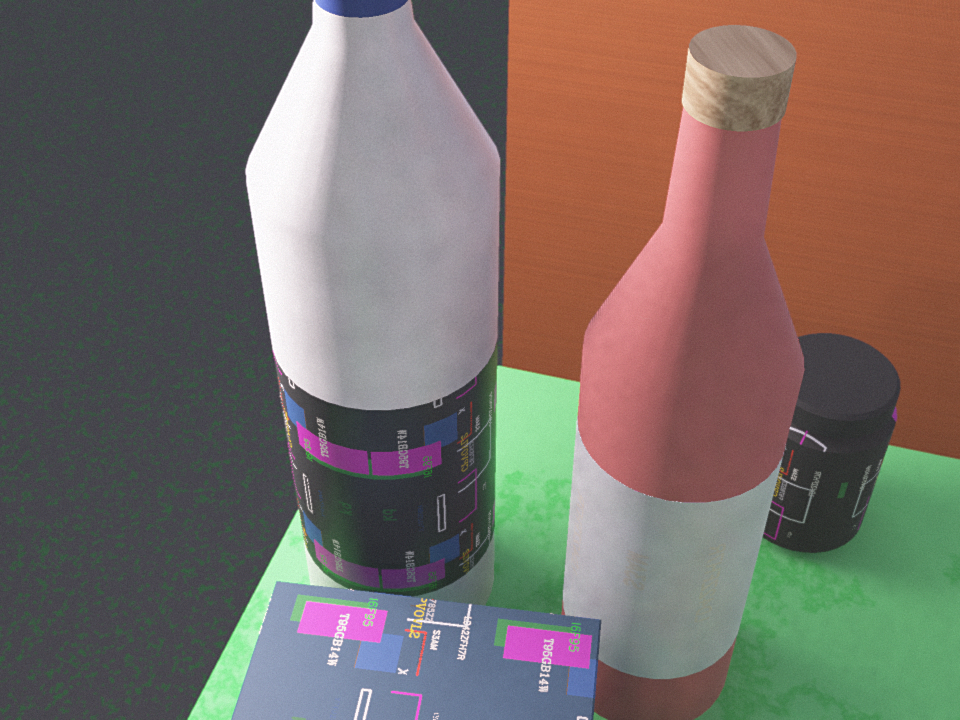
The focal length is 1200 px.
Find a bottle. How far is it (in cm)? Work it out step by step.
Location: (687, 401)
Edge pixels: (582, 364), (800, 383)
Size in the image = sqrt((800 - 582)^2 + (383 - 364)^2) = 219 px
Actual size: about 7.3 cm
Distance = focal length * actual size / size in the image = 1200 * 7.3 / 219 = 40.0 cm
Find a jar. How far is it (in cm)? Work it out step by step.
Location: (833, 444)
Edge pixels: (816, 552), (854, 338)
Size in the image = sqrt((854 - 816)^2 + (552 - 338)^2) = 217 px
Actual size: about 10.5 cm
Distance = focal length * actual size / size in the image = 1200 * 10.5 / 217 = 58.1 cm
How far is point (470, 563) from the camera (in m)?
0.525
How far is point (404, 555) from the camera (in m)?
0.498
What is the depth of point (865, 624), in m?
0.555
